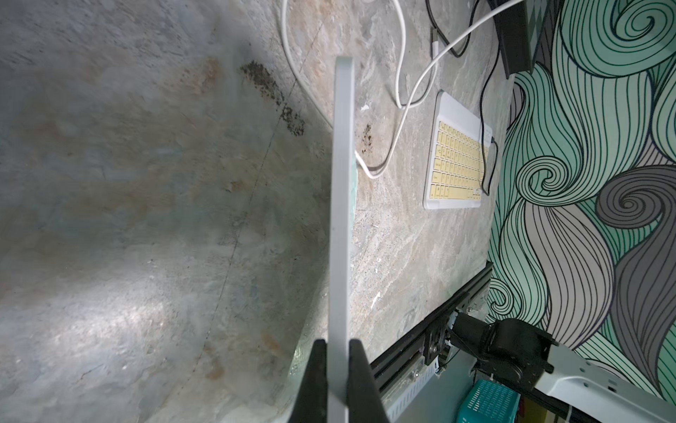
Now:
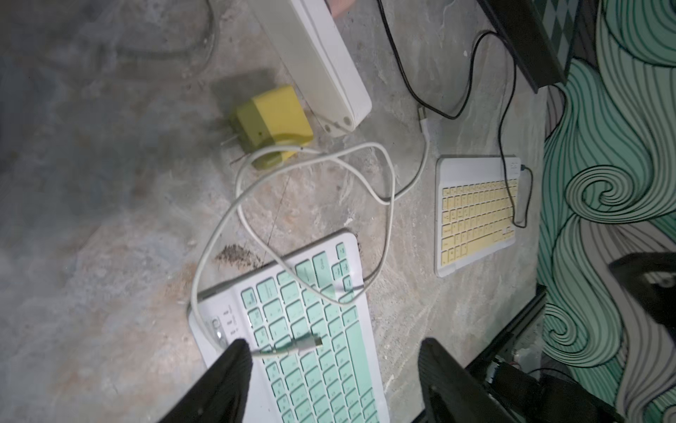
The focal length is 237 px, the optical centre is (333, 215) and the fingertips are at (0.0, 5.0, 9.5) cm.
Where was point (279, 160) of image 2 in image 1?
out of view
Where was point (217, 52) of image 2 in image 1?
out of view
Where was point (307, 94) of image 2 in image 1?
out of view
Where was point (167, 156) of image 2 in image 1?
out of view
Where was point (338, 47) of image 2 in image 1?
out of view
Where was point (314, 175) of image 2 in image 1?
[344, 36]
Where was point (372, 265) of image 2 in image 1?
[377, 167]
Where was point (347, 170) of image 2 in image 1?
[371, 52]
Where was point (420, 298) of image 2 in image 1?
[409, 223]
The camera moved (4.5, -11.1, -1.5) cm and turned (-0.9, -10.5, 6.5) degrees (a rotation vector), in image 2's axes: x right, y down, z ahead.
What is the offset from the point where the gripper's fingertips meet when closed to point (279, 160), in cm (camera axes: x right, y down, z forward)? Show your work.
Match in image 1: out of view, so can't triangulate
Estimated depth ≈ 16.4 cm
Right of the camera ≈ -3.7 cm
Down from the camera ≈ -3.5 cm
From the fingertips = (right, down, depth) - fingertips = (-3.7, -3.5, 16.4) - (0.0, 5.0, 9.5) = (-3.7, -8.5, 6.9) cm
Is that point where the fingertips would close? no
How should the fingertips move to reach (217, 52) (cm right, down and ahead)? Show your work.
Match in image 1: out of view, so can't triangulate
Estimated depth ≈ 15.8 cm
Right of the camera ≈ -7.7 cm
Down from the camera ≈ -10.2 cm
From the fingertips = (right, down, depth) - fingertips = (-7.7, -10.2, 15.8) - (0.0, 5.0, 9.5) = (-7.7, -15.2, 6.3) cm
Is that point where the fingertips would close? no
